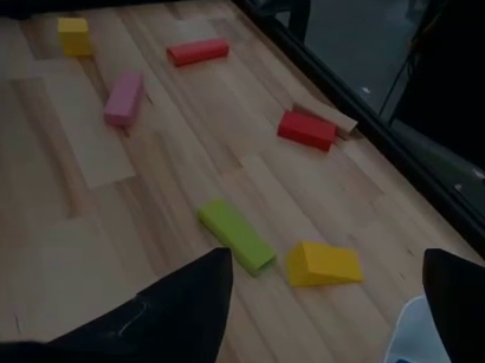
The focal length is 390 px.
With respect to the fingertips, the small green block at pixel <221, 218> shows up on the left side of the frame.
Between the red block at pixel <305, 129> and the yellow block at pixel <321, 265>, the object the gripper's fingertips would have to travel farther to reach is the red block.
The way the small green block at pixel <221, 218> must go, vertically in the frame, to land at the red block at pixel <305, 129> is up.
